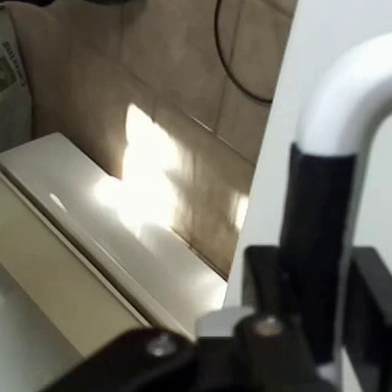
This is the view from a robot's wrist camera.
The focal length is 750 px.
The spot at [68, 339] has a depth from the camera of 1.41 meters.
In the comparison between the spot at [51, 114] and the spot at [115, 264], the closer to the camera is the spot at [115, 264].
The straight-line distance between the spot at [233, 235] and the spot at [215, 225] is 0.05 meters.
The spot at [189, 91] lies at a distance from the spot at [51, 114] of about 0.57 meters.
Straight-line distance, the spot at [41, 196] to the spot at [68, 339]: 0.43 meters.
